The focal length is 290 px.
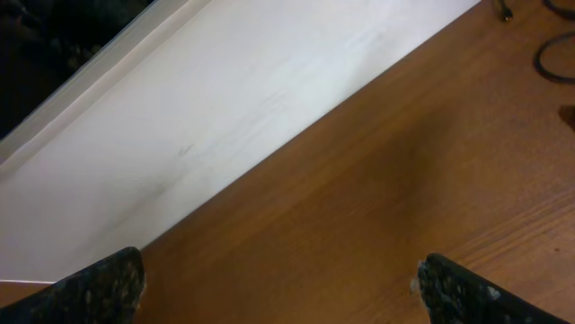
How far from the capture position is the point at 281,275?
58.2 centimetres

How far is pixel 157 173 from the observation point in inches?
24.23

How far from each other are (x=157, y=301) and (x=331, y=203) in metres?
0.482

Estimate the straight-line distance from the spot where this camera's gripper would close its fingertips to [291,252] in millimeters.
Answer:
519

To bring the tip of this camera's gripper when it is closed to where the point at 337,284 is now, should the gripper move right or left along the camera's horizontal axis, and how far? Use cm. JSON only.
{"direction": "right", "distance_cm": 9.0}

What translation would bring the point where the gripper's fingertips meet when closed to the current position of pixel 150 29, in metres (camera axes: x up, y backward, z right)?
(0.229, -0.330, -0.202)

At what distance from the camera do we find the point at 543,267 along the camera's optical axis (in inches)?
16.23

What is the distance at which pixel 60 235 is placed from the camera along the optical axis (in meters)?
0.629

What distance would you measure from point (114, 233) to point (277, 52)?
0.569 metres

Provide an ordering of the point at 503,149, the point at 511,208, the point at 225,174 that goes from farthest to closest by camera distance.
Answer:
1. the point at 225,174
2. the point at 503,149
3. the point at 511,208

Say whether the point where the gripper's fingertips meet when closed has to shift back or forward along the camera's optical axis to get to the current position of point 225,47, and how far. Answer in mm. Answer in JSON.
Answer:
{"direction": "forward", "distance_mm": 381}

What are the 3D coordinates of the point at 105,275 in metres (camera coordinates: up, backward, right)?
(-0.029, -0.074, -0.047)

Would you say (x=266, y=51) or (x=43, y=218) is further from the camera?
(x=43, y=218)

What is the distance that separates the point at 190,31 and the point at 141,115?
17.2 centimetres

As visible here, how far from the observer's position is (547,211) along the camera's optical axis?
17.13 inches

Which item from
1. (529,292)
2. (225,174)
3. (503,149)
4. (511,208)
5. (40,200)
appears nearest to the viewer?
(529,292)

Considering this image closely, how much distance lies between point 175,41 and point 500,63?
593 millimetres

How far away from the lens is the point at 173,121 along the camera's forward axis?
540 millimetres

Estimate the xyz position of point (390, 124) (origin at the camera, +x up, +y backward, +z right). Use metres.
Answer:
(0.079, -0.610, 0.213)

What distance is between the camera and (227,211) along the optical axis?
708 mm

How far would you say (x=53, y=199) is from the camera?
0.553 m

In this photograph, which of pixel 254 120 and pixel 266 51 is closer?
pixel 266 51

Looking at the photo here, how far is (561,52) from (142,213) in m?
0.910

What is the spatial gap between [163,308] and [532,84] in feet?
2.917

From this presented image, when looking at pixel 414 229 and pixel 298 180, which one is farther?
pixel 298 180

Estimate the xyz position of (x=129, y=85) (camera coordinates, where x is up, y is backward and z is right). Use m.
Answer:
(0.121, -0.459, -0.251)

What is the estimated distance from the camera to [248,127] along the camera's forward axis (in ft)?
2.054
